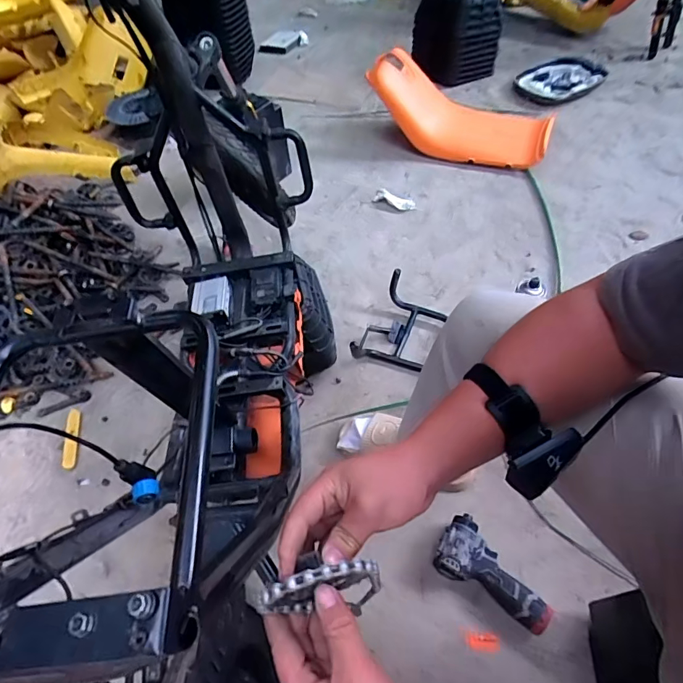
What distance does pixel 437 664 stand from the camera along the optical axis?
0.735 metres

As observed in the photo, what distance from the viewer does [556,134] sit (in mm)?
1474

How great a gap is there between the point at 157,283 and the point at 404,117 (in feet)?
2.931

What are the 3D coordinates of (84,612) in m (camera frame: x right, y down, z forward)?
(-0.148, 0.156, 0.255)

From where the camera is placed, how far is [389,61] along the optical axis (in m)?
1.313

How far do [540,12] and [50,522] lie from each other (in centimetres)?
236.8

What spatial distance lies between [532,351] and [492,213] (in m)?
1.025

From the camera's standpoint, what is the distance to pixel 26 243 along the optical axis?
1160 mm

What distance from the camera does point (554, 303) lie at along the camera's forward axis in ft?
1.356

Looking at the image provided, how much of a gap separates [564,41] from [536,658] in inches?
80.32

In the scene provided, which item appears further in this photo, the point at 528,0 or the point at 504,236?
the point at 528,0

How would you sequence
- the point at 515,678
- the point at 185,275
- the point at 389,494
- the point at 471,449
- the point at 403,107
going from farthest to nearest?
the point at 403,107, the point at 185,275, the point at 515,678, the point at 471,449, the point at 389,494

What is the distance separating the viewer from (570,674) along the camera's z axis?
71.7cm

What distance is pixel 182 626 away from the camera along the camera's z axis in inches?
10.75

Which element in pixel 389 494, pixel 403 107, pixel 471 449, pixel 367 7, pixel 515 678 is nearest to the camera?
pixel 389 494

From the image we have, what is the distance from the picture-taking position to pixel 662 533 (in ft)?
1.383

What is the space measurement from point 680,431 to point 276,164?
1281 mm

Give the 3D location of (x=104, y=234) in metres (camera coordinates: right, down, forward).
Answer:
(-0.698, -0.314, 1.309)

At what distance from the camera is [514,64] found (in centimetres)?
166.6

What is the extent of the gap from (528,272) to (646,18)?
157.0cm

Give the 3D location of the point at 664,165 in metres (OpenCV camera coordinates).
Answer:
(1.040, -0.566, 1.430)

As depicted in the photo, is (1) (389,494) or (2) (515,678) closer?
(1) (389,494)

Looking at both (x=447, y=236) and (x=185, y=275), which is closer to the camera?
(x=185, y=275)
